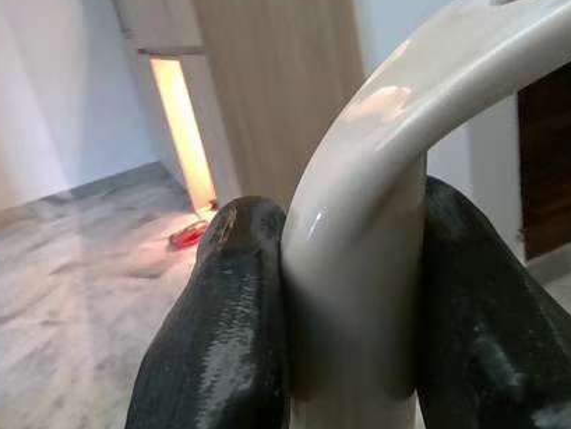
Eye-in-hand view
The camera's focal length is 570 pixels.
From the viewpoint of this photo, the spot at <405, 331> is 7.6 centimeters away.
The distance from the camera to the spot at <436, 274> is 7.0 centimeters.
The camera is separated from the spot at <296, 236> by 7.0 centimeters.
